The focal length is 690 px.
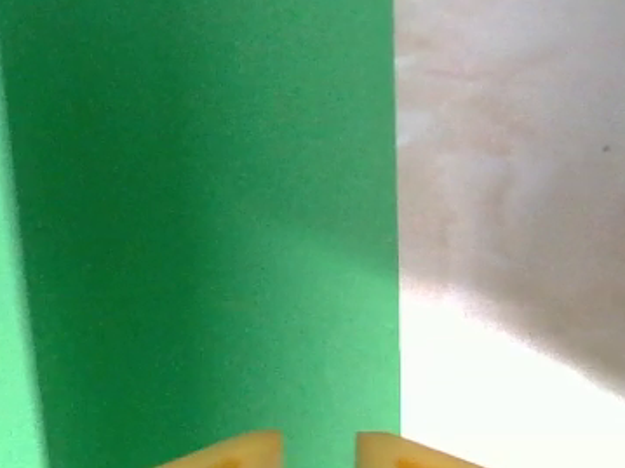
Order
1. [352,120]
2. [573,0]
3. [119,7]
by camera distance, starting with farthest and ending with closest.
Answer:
[119,7]
[352,120]
[573,0]

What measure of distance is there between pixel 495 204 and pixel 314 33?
0.041m

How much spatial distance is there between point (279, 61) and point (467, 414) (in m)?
0.069

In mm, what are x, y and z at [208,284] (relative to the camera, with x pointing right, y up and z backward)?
(-22, -10, -142)

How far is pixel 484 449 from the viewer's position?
11.7 cm

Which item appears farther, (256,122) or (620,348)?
(256,122)

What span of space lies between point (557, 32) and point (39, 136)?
4.69 inches

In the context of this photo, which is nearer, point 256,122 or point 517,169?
point 517,169

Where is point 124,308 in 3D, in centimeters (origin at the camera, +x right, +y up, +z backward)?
(-4.3, -1.7, -15.8)

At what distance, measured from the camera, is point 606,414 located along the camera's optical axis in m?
0.104

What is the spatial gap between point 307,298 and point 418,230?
27mm

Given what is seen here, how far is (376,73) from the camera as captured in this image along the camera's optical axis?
0.110 meters

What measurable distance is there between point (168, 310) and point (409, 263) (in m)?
0.060

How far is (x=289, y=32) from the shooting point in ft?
0.382

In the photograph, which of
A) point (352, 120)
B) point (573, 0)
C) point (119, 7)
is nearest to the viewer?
point (573, 0)

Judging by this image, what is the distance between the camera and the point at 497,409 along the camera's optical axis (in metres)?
0.114

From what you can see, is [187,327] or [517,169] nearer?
[517,169]

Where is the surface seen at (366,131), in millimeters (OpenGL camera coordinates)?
(9, 17, -114)

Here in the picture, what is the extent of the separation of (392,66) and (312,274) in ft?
0.134

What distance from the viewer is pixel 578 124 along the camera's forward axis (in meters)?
0.095

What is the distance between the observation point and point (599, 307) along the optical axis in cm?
10.0

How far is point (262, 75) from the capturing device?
12.2cm

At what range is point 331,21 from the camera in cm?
11.2
